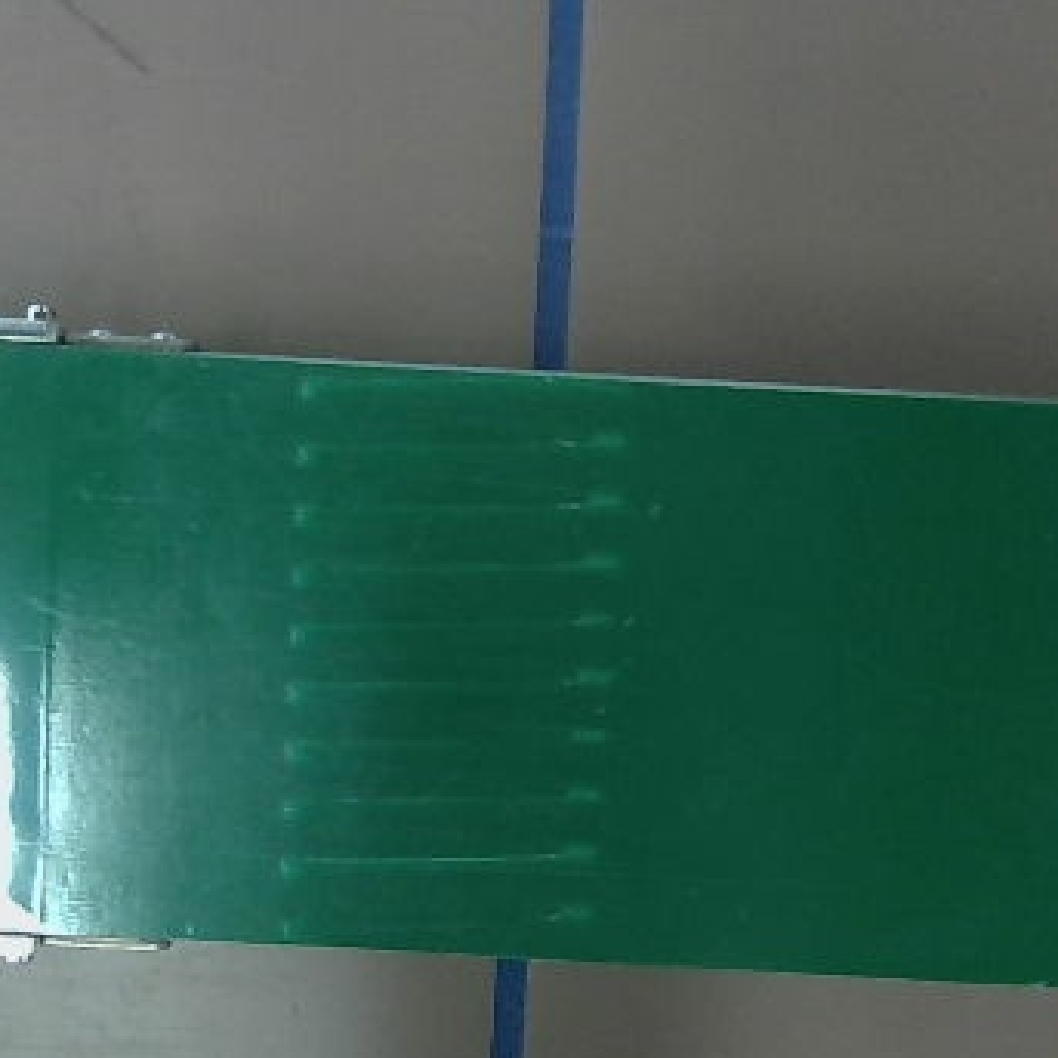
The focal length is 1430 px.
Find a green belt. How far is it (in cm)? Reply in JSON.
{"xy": [618, 698], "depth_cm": 36.1}
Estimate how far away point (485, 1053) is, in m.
0.44
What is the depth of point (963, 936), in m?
0.37
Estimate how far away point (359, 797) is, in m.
0.36
